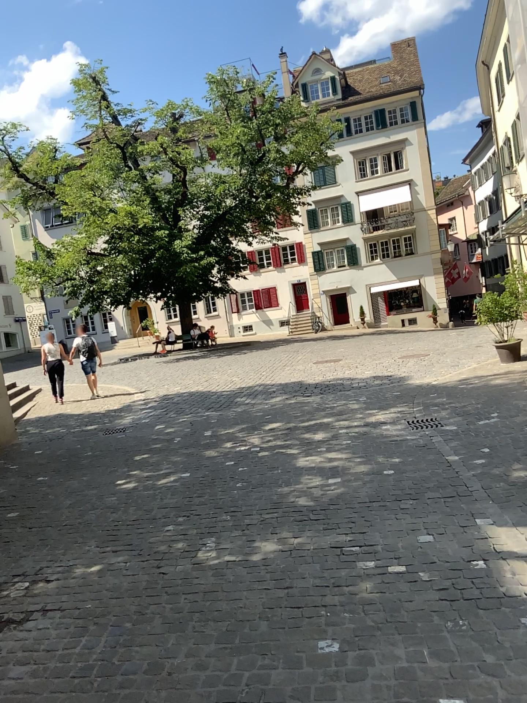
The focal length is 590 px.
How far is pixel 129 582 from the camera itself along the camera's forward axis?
3.46 meters

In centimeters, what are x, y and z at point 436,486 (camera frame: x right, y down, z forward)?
(133, 105, 452)

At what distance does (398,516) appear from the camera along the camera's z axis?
4008 mm

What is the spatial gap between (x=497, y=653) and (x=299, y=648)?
823 millimetres

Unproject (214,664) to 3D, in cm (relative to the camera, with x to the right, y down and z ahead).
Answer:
(-22, 137, 255)

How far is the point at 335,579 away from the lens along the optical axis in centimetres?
319

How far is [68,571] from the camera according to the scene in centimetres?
372

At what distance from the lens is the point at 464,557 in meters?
3.27

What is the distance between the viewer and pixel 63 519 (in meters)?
4.76

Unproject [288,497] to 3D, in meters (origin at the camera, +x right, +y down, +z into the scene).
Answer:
(0.19, 1.18, 4.69)

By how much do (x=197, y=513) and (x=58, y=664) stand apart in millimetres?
1921

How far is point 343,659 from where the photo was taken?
8.12ft

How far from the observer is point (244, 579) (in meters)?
3.31

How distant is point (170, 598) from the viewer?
3184mm
